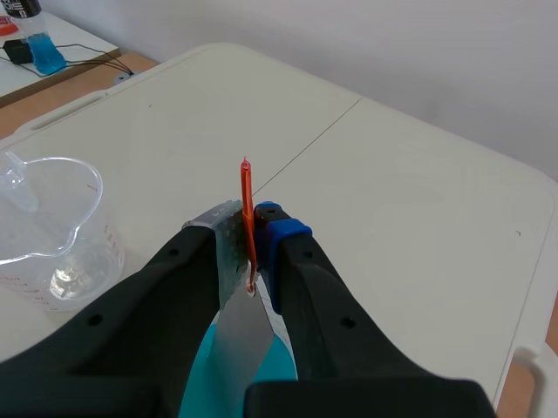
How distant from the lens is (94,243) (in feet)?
0.746

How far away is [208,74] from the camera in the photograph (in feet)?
1.588

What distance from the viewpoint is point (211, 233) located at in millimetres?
100

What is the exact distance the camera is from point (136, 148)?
1.252 feet

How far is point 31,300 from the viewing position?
25.2cm

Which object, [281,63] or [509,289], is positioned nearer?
[509,289]

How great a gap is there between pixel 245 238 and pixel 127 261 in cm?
20.9

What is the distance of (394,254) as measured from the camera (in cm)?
30.7

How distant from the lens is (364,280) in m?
0.289

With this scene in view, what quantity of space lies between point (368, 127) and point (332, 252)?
7.49 inches

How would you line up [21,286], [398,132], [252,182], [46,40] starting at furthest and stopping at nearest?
[46,40]
[398,132]
[252,182]
[21,286]

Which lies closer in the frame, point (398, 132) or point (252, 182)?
point (252, 182)

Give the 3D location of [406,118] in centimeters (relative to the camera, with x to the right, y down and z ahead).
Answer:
(15.8, -11.4, 43.8)

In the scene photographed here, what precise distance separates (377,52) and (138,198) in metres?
0.443

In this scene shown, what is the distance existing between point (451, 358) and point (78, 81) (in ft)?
3.181

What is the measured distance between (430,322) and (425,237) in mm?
84

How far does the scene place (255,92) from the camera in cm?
46.1

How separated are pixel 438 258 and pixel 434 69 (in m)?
0.347

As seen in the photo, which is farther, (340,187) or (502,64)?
(502,64)

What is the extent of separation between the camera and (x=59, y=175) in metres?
0.251

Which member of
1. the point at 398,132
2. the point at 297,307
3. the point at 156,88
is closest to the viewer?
the point at 297,307

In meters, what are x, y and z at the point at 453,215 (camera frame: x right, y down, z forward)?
(0.169, 0.009, 0.338)

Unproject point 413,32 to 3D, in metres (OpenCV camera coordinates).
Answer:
(0.193, -0.261, 0.505)
